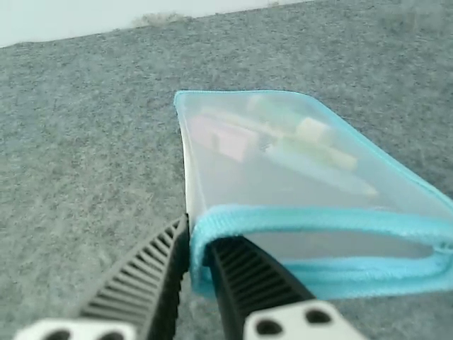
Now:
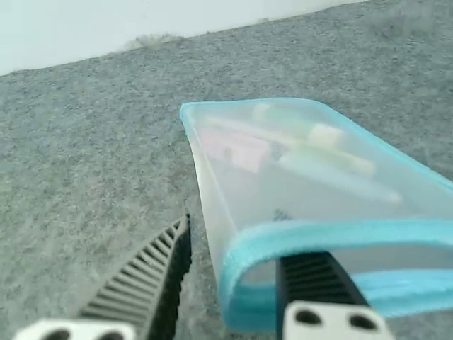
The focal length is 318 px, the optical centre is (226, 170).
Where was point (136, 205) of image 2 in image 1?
[142, 191]
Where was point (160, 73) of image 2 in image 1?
[167, 55]
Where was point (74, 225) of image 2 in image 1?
[82, 207]
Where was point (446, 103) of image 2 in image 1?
[447, 107]
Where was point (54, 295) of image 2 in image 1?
[65, 273]
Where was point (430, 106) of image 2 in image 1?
[430, 109]
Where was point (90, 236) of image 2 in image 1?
[97, 218]
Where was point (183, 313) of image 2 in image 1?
[185, 296]
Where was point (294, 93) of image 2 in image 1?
[300, 86]
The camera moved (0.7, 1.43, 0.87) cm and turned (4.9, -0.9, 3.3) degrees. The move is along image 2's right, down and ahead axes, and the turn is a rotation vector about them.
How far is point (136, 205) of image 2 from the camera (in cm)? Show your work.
In image 1: (142, 191)
Lens distortion: small
Corrected for the turn = (142, 191) rotated by (-4.9, 0.9, -3.3) degrees = (149, 223)
Shift in y = 223 - 205 = 18 px
Pixels from centre = 223 - 170 = 53 px
Depth = (focal length * move down - pixels from centre * move ahead) / shift = (318 * 1.43 - 53 * 0.87) / 18 = (454.74 - 46.11) / 18 = 408.63 / 18 = 22.7 cm
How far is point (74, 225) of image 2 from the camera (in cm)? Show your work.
In image 1: (82, 207)
Lens distortion: small
Corrected for the turn = (82, 207) rotated by (-4.9, 0.9, -3.3) degrees = (89, 243)
Shift in y = 243 - 225 = 18 px
Pixels from centre = 243 - 170 = 73 px
Depth = (focal length * move down - pixels from centre * move ahead) / shift = (318 * 1.43 - 73 * 0.87) / 18 = (454.74 - 63.51) / 18 = 391.23 / 18 = 21.7 cm
